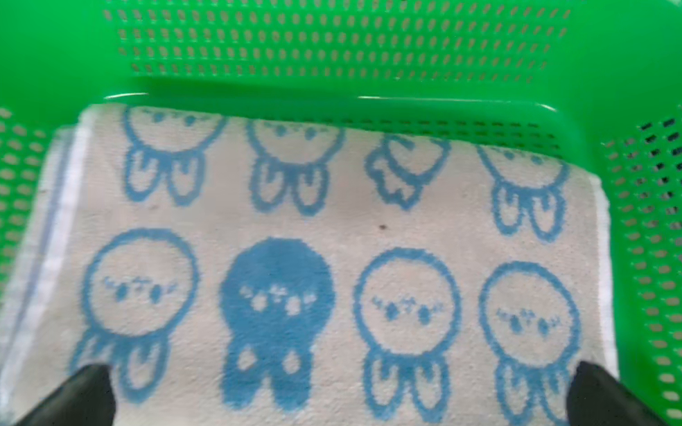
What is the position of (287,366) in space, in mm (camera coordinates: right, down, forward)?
(-22, 59, 211)

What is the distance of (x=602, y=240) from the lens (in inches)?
9.29

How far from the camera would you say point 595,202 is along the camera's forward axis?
238 millimetres

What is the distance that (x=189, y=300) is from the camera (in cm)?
21.3

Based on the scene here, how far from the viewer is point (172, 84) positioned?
26.4cm

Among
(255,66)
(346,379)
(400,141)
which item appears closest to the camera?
(346,379)

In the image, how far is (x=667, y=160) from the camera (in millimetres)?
239

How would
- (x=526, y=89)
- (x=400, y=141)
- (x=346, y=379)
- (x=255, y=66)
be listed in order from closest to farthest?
(x=346, y=379)
(x=400, y=141)
(x=255, y=66)
(x=526, y=89)

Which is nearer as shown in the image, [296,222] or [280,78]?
[296,222]

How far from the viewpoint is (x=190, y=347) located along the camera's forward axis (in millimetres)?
208

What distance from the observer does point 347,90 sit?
0.905 ft

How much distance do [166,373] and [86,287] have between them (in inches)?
1.98

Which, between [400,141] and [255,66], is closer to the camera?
[400,141]

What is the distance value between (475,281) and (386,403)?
64 mm

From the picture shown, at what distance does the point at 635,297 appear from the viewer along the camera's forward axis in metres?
0.259

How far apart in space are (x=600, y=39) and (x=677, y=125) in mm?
55

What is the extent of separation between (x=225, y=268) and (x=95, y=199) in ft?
0.220

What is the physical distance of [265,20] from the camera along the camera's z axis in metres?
0.231

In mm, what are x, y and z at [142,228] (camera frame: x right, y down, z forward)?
(-91, 5, 219)

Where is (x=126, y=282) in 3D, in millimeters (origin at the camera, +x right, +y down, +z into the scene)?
(-94, 27, 213)

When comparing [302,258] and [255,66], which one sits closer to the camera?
[302,258]

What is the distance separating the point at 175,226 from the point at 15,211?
0.079 m

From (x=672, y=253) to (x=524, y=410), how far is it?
0.354ft
